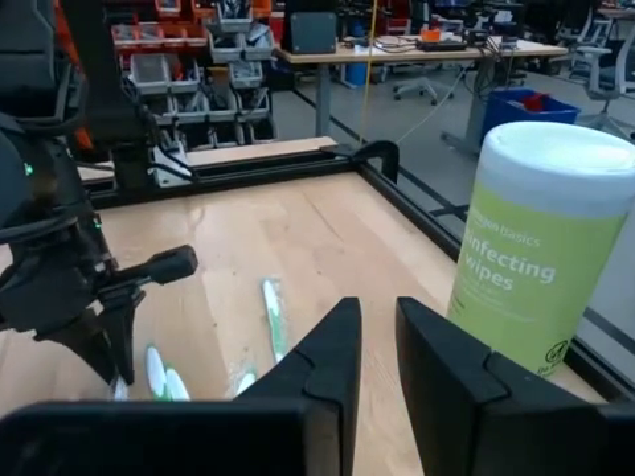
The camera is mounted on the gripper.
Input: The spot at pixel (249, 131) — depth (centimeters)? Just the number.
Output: 233.4
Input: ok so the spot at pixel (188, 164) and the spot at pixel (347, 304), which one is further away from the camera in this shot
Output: spot at pixel (188, 164)
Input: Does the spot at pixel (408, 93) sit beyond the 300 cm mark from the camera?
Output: Yes.
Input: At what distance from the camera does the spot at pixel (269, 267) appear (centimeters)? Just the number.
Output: 52.2
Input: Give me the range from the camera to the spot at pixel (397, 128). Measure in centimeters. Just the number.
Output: 353.8
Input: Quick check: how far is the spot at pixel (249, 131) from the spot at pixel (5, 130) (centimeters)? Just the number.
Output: 215.0
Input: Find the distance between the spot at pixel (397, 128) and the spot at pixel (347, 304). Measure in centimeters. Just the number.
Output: 362.2
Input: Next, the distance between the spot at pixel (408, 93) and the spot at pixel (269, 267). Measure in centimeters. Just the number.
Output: 428.8
